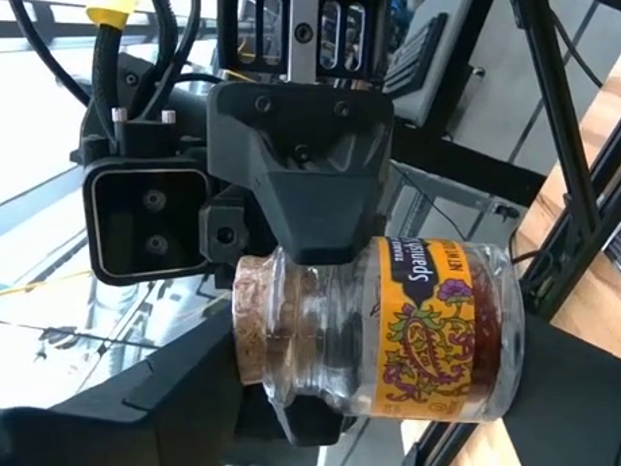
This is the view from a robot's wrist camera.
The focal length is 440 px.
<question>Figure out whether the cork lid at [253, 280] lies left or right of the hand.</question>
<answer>left</answer>
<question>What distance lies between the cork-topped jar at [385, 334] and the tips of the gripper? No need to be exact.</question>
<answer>3cm</answer>
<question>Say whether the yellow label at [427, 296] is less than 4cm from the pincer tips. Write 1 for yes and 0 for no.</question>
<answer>1</answer>
